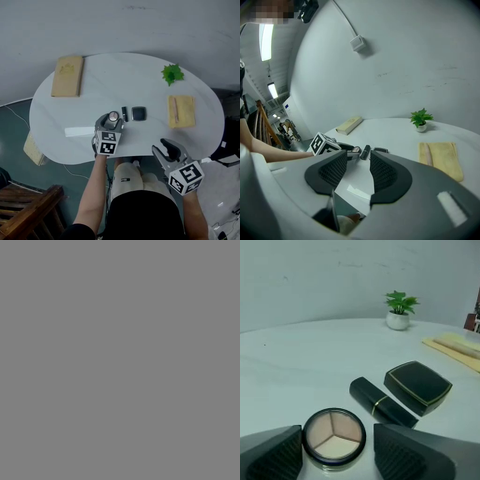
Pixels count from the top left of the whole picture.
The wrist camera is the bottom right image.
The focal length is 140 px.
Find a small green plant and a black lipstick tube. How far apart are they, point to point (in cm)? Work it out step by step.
Small green plant: pixel (399, 307), depth: about 31.3 cm
Black lipstick tube: pixel (383, 403), depth: about 12.3 cm
Gap across the image: about 19.4 cm
Depth gap = 31.3 - 12.3 = 19.0 cm
Straight-line distance = sqrt(gap across the image^2 + depth gap^2) = sqrt(19.4^2 + 19.0^2) = 27.2 cm
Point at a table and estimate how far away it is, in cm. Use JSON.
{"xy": [278, 375], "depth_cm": 18.6}
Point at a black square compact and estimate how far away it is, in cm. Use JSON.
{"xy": [418, 385], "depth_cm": 14.4}
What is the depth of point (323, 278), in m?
0.37
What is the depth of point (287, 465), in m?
0.07
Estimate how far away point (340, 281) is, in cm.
39.4
